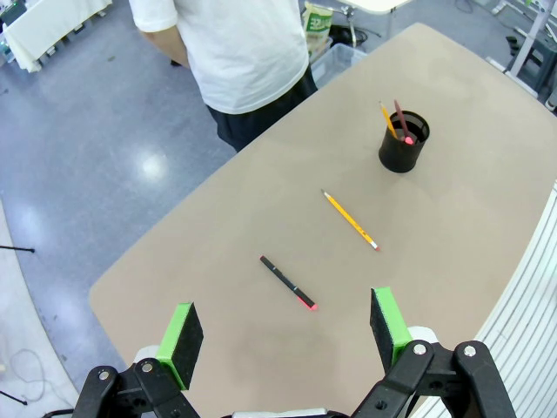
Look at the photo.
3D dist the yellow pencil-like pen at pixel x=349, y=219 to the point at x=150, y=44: 266.1 cm
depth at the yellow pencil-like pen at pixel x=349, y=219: 58.4 cm
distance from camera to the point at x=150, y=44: 235.8 cm
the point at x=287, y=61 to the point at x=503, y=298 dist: 82.2 cm
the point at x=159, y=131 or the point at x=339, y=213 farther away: The point at x=159, y=131
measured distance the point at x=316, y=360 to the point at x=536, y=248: 65.5 cm
